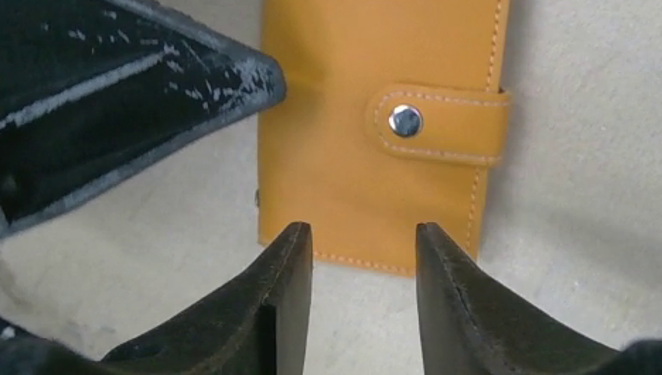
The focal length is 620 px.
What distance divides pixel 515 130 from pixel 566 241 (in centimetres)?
3.9

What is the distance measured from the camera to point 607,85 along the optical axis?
0.582 feet

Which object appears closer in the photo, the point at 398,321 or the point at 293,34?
the point at 293,34

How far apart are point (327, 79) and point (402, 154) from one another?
1.29 inches

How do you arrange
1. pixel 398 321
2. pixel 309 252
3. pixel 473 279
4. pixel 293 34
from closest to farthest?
pixel 473 279, pixel 309 252, pixel 293 34, pixel 398 321

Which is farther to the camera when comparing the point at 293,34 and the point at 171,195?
the point at 171,195

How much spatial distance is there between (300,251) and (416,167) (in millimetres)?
72

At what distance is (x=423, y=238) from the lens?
0.13 meters

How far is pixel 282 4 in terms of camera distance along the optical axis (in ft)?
0.62

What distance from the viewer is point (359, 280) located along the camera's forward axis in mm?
223

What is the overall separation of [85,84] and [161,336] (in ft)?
0.28

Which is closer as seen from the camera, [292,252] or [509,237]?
[292,252]

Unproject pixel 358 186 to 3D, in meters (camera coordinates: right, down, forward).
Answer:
(0.009, -0.001, 0.197)

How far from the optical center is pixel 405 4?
0.17 metres

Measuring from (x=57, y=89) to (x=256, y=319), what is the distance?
0.09 m

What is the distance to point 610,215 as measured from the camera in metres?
0.19

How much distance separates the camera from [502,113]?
173 mm

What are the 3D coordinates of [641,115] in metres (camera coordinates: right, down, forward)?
(0.092, -0.021, 0.176)

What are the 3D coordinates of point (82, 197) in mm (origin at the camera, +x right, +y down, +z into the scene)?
(-58, 2, 149)

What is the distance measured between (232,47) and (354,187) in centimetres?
6.1

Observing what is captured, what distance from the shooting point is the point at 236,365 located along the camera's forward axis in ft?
0.23

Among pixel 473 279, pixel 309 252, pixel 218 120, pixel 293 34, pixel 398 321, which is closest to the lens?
pixel 473 279

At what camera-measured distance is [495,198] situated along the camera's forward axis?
7.79 inches
